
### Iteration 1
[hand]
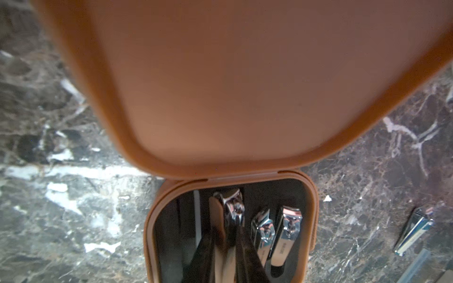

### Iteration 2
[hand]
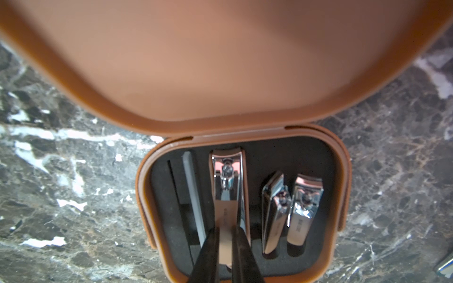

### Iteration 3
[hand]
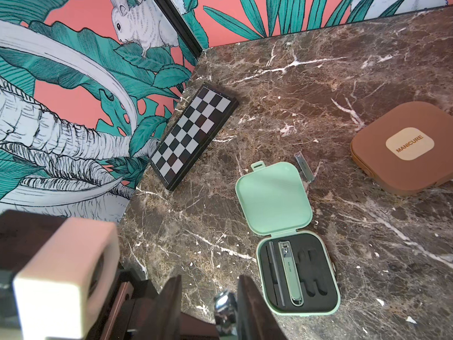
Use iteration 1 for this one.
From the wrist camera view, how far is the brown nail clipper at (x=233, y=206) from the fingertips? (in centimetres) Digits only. 2.0
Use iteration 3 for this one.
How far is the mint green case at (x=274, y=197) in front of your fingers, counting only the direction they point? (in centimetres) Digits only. 20.7
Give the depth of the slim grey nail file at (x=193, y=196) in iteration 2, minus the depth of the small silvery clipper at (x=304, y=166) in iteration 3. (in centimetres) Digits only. -26.5
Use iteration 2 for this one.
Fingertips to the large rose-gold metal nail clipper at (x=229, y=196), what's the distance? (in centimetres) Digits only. 2.8
